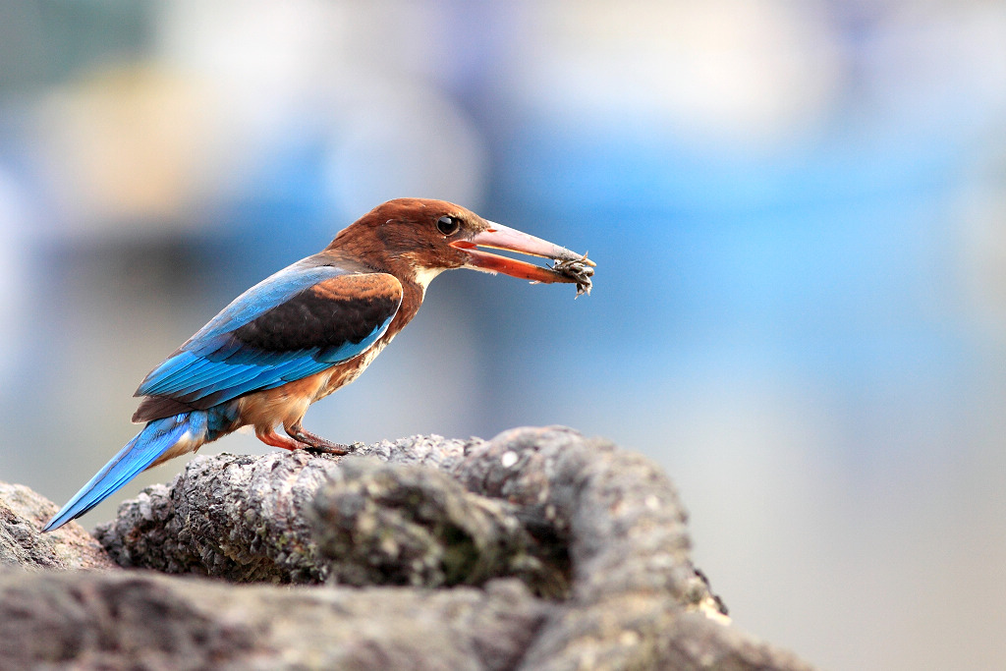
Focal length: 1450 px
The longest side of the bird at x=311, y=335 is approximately 25.0 cm.
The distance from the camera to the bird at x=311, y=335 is 66.0 cm.
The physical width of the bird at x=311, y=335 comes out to 8.6 cm.
